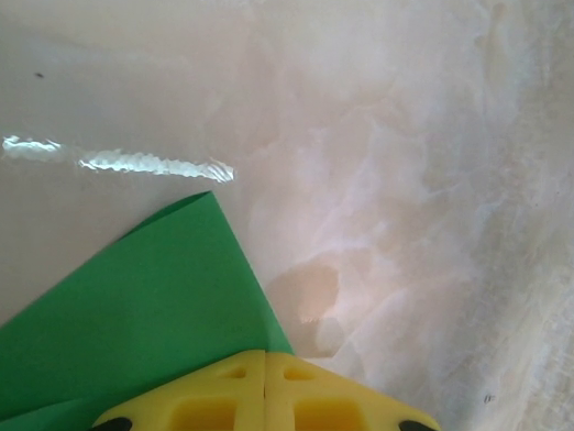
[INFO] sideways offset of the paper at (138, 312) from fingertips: 2 centimeters to the left.
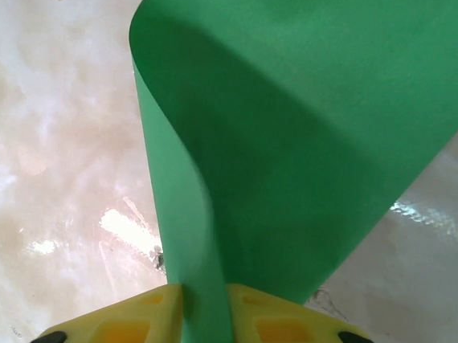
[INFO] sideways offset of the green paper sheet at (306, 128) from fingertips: 3 centimeters to the right.
